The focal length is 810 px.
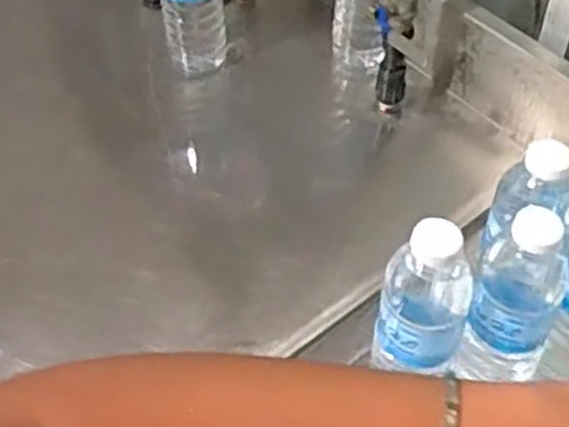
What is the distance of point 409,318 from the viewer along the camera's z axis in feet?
1.803

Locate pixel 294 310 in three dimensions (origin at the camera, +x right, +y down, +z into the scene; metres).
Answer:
(0.010, 0.075, 0.665)

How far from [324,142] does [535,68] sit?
0.272m

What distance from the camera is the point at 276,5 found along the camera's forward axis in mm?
968

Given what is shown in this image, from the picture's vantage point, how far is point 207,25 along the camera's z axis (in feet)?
2.641

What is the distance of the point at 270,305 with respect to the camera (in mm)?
660

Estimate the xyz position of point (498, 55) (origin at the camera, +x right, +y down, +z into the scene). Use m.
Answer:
(0.204, -0.151, 0.752)

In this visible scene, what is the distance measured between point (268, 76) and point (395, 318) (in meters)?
0.412

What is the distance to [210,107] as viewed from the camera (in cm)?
88.1

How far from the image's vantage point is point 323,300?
68.3 centimetres

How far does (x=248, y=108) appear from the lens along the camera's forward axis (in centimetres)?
89.6

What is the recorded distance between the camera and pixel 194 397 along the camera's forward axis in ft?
1.117

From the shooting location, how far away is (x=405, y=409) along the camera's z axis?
0.364m

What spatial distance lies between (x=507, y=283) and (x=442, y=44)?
0.331m

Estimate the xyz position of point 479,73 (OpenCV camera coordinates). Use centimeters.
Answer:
(19.4, -13.9, 78.4)
